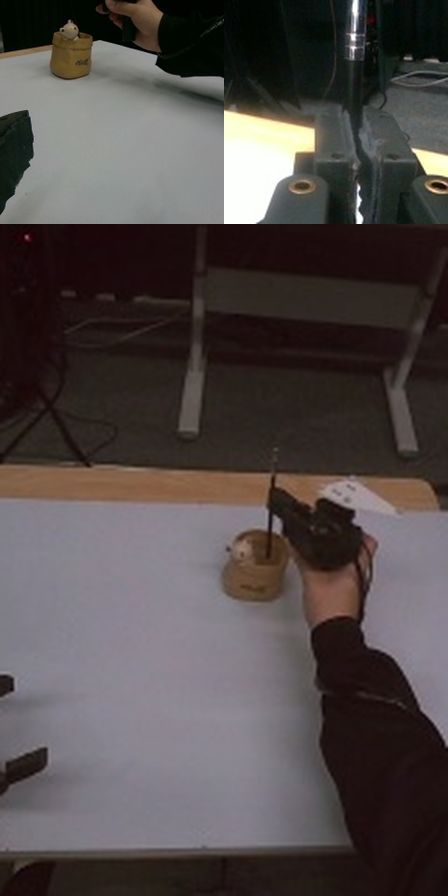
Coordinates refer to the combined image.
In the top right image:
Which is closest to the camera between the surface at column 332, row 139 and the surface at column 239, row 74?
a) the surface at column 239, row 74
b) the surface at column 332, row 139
b) the surface at column 332, row 139
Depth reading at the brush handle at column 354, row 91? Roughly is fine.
0.1 m
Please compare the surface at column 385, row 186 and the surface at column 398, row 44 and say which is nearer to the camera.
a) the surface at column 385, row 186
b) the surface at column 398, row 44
a) the surface at column 385, row 186
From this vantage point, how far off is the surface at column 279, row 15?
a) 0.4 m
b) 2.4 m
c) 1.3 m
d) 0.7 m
c) 1.3 m
